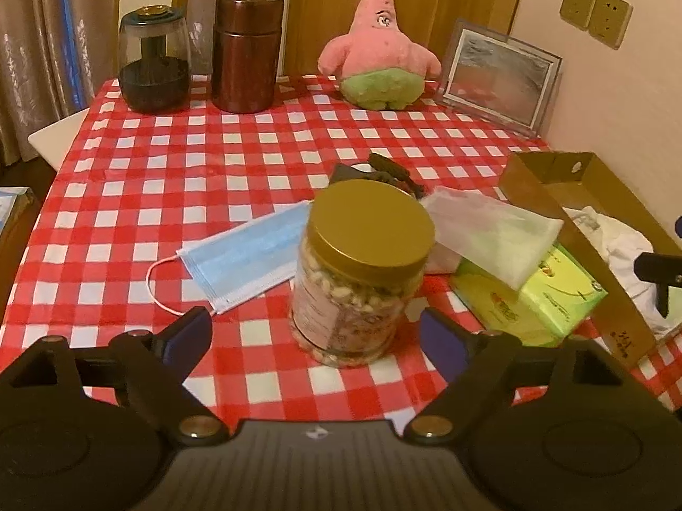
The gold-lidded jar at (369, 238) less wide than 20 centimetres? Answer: Yes
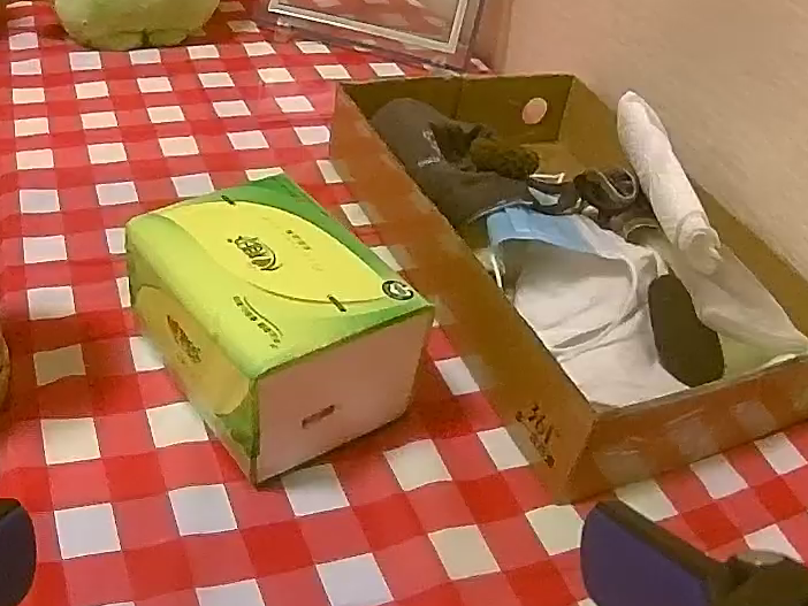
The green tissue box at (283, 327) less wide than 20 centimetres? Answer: Yes
